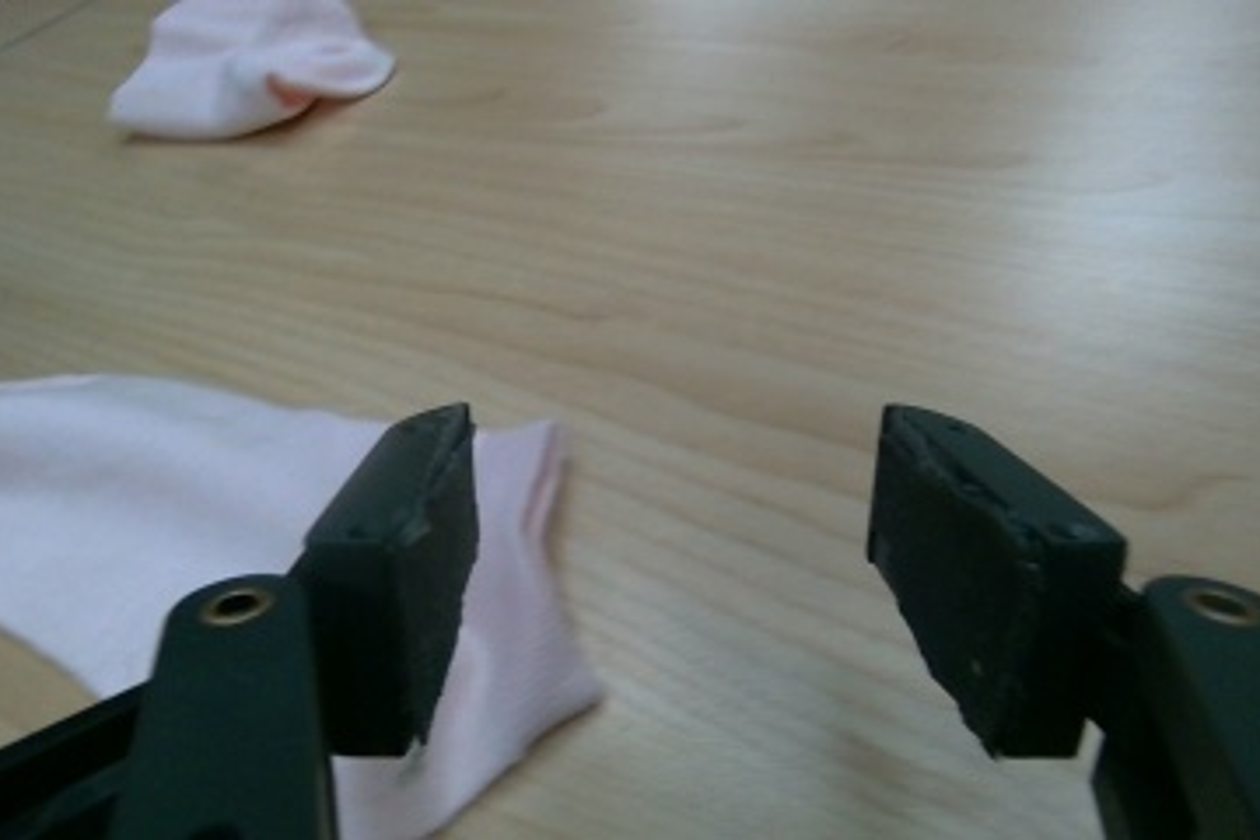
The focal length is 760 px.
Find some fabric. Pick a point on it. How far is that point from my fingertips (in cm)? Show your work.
Where the fingertips would meet: at (674, 463), depth ≈ 11.2 cm
Fabric: at (246, 61), depth ≈ 27.9 cm
Forward = object depth - fingertip depth = 27.9 - 11.2 = 16.7 cm
Right of the fingertips ≈ -14.4 cm
Down from the fingertips ≈ -13.9 cm
Total distance = √(forward² + right² + down²) = √(16.7² + (-14.4)² + (-13.9)²) = 26.1 cm
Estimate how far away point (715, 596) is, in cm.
14.2
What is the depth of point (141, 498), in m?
0.18
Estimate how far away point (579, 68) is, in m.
0.28
